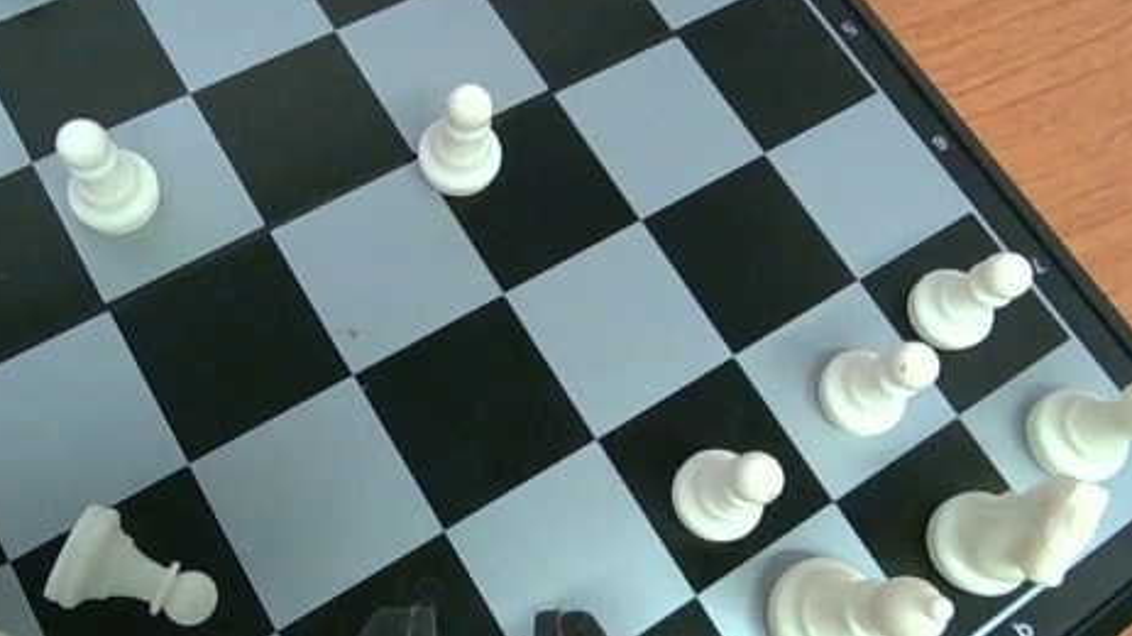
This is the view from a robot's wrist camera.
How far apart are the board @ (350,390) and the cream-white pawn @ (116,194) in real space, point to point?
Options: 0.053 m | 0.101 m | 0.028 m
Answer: 0.053 m
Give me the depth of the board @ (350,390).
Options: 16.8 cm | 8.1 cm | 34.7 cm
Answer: 16.8 cm
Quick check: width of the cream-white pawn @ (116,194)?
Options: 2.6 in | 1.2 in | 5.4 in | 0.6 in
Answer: 0.6 in
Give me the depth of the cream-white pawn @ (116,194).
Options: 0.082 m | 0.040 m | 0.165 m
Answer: 0.165 m
